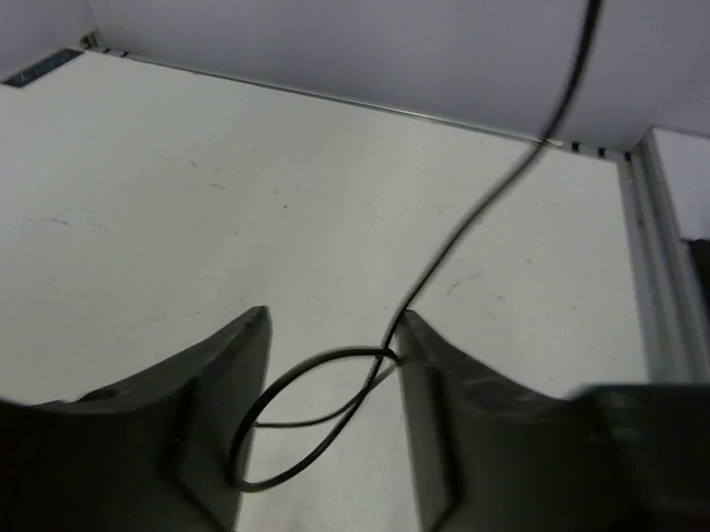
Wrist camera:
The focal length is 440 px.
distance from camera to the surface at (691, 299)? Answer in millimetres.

That's 343 millimetres.

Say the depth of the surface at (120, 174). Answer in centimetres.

40.5 centimetres from the camera.

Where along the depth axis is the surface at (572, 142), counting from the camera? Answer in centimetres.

52.1 centimetres or so.

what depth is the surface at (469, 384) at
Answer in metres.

I'd estimate 0.082 metres.

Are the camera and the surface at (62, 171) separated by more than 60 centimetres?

no

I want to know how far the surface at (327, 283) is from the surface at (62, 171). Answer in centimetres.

Roughly 28.0 centimetres in a straight line.

